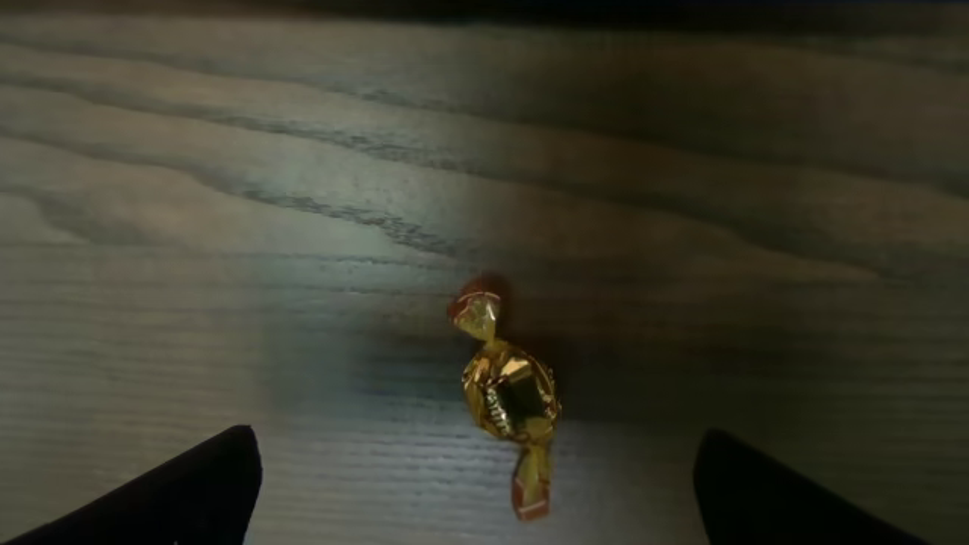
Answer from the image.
Q1. am I lined up on the gold-wrapped candy @ (507, 397) to within 2 centimeters
A1. yes

Q2. In gripper-forward terms, how far away is the gold-wrapped candy @ (507, 397) from the tips, in centimeters?
A2. 1.7

